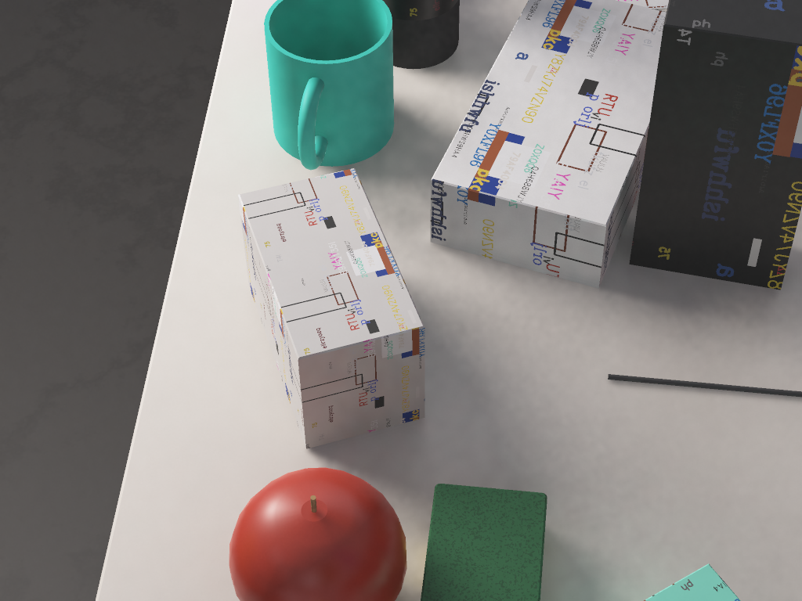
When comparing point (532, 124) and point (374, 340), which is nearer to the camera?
point (374, 340)

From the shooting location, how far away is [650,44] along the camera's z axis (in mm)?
982

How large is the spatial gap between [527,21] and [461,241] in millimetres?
160

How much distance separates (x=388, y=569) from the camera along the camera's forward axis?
2.402 feet

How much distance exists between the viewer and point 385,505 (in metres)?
0.747

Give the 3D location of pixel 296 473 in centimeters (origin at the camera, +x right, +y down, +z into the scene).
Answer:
(-4.9, 8.1, 75.4)

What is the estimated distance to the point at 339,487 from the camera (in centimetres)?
73.9

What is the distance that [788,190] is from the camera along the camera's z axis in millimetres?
860

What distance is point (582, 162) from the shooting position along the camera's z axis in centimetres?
91.4

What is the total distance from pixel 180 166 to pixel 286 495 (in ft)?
4.124

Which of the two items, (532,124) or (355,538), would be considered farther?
(532,124)

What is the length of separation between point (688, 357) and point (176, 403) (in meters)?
0.282

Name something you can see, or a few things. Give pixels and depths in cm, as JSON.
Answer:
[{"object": "mug", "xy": [330, 91], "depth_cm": 94.3}]

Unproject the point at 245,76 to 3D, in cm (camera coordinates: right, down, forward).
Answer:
(-10.2, -14.7, 104.6)

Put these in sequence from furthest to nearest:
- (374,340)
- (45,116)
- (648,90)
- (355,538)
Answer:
(45,116) → (648,90) → (374,340) → (355,538)

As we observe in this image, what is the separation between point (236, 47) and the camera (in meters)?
1.065

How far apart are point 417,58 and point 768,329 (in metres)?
0.299

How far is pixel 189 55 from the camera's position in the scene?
82.15 inches
